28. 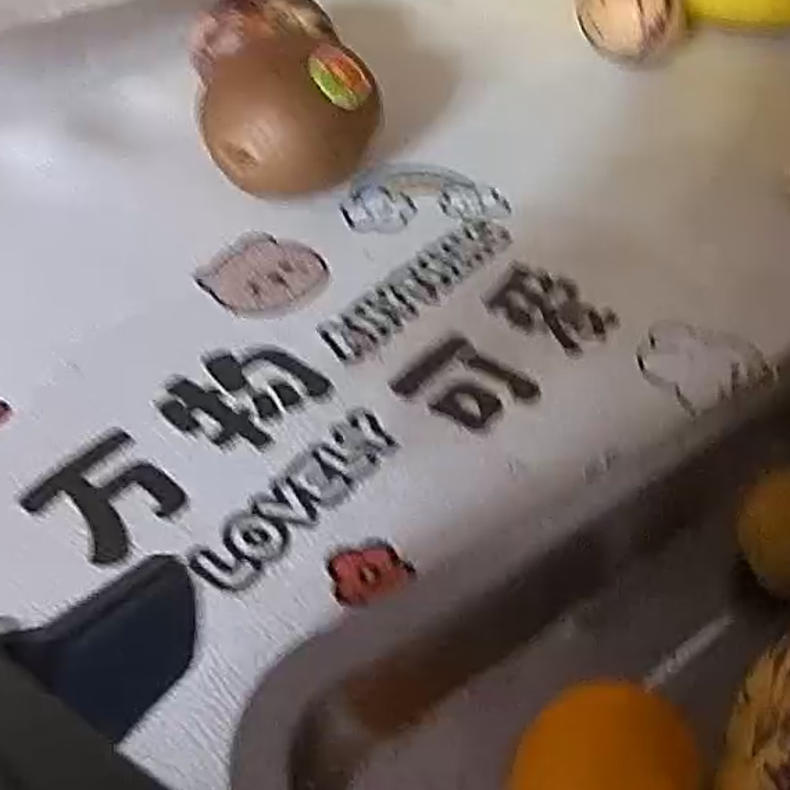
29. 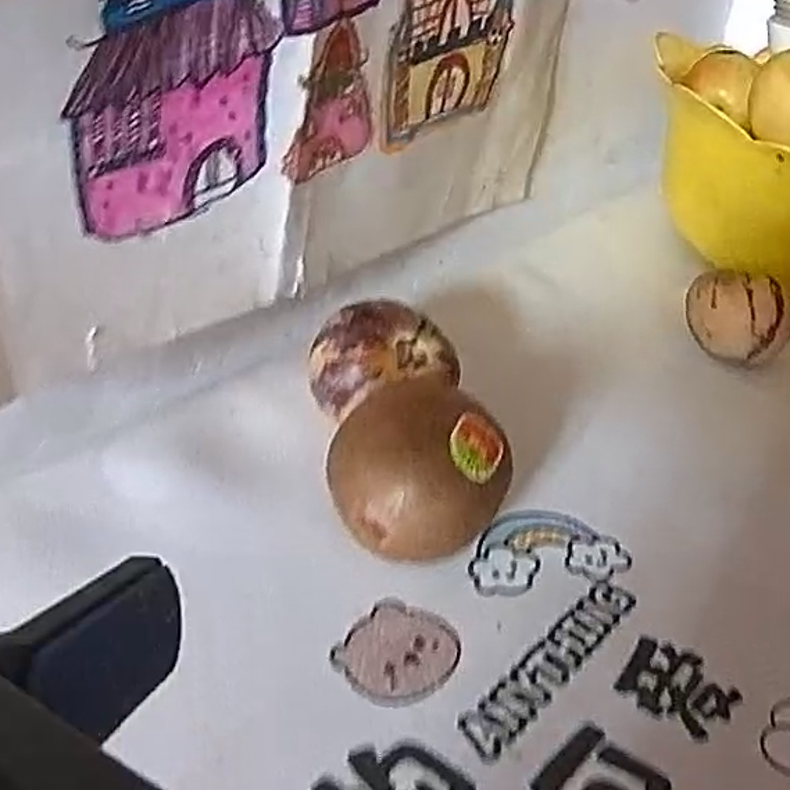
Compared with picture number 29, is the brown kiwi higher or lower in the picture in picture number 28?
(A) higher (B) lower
A
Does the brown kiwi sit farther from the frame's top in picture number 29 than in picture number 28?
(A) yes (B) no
A
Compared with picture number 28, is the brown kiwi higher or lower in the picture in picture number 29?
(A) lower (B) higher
A
